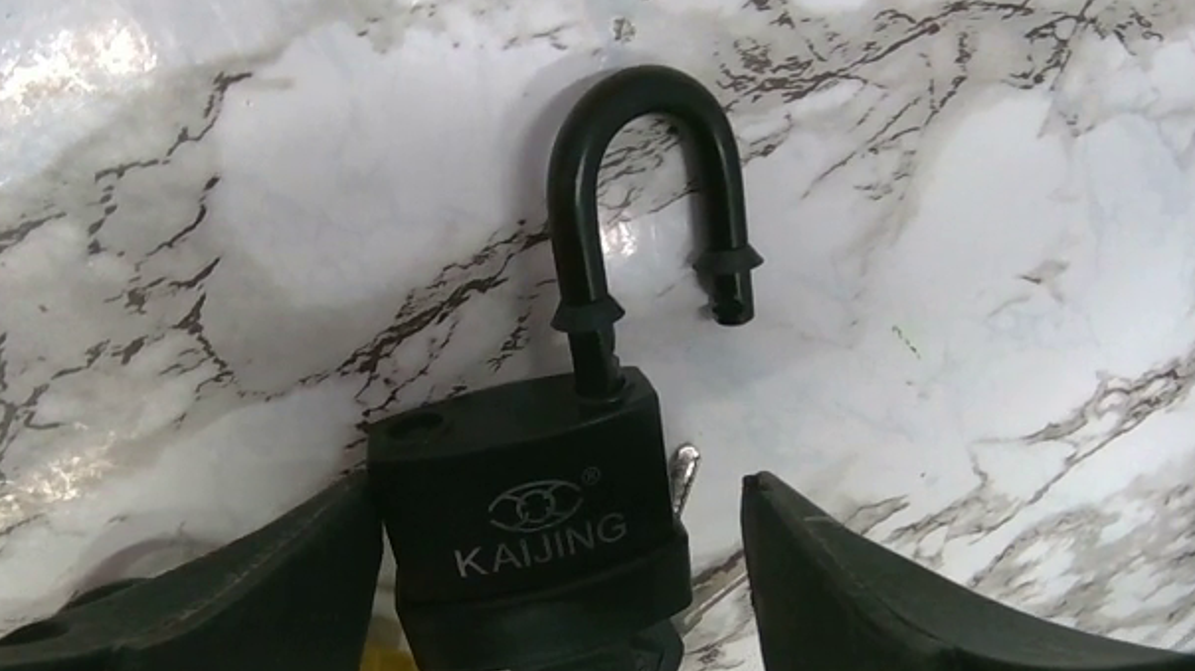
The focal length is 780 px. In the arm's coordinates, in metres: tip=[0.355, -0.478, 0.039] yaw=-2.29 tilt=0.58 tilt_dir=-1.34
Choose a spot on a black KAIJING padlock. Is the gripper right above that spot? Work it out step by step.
Black KAIJING padlock: at (537, 533)
Spot straight below the gripper: (563, 487)
Offset right in the picture ≈ -0.010 m
Offset up in the picture ≈ 0.001 m
Picture right, in the arm's axes = (cos(yaw), sin(yaw)) = (cos(-2.29), sin(-2.29)) = (-0.659, -0.752)
Picture up, in the arm's axes = (-sin(yaw), cos(yaw)) = (0.752, -0.659)
Move = offset right × picture right + offset up × picture up = -0.010 × (-0.659, -0.752) + 0.001 × (0.752, -0.659) = (0.007, 0.007) m
New position = tip + move = (0.355, -0.478) + (0.007, 0.007) = (0.362, -0.471) m
Length of the move = √(0.007² + 0.007²) = 0.010 m
Lined up (within 0.02 m)? 0.010 < 0.02, so yes
